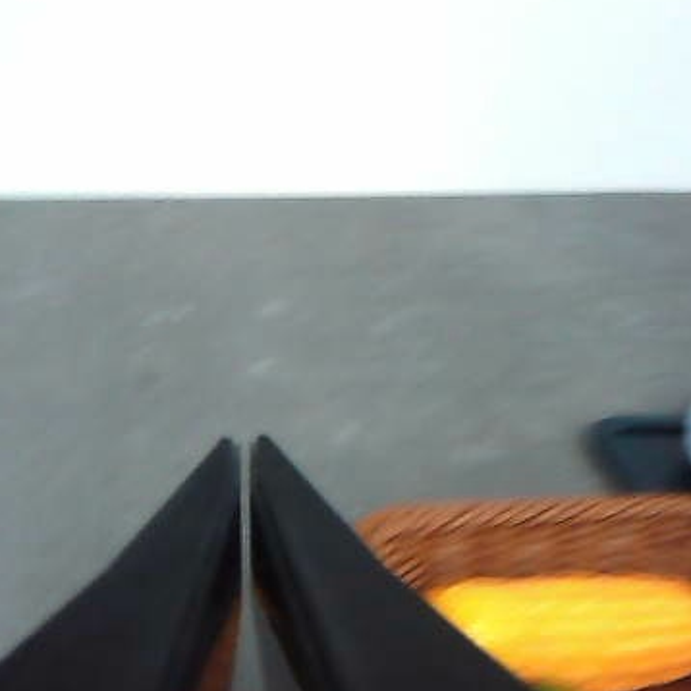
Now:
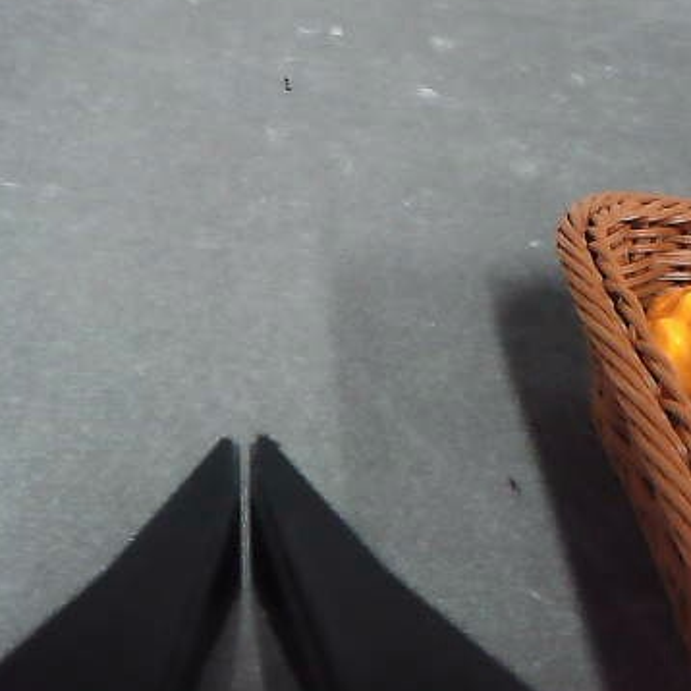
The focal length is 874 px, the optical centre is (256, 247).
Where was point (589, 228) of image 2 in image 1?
hidden
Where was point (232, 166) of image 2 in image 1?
[104, 482]
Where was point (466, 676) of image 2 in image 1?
on the gripper
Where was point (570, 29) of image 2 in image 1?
[375, 275]
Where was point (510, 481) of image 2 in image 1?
out of view
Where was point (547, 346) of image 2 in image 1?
hidden
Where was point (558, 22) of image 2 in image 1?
[365, 268]
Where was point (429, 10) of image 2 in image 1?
[259, 275]
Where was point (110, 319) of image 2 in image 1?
hidden
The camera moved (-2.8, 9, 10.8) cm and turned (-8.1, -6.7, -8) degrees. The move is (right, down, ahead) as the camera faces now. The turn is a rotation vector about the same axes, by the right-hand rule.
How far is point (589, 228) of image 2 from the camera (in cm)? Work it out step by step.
Match in image 1: hidden, so can't triangulate
Estimated depth ≈ 27.3 cm
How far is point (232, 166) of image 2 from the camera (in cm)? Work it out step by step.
Match in image 1: (104, 482)
Lens distortion: small
Corrected for the turn = (104, 482) rotated by (8.1, 6.7, 8) degrees = (189, 336)
Shift in y = 336 - 166 = 170 px
Pixels from centre = 336 - 247 = 89 px
Depth = (focal length × move down - pixels from centre × move ahead) / shift = (874 × 9 - 89 × 10.8) / 170 = (7866 - 961.2) / 170 = 6904.8 / 170 = 40.6 cm
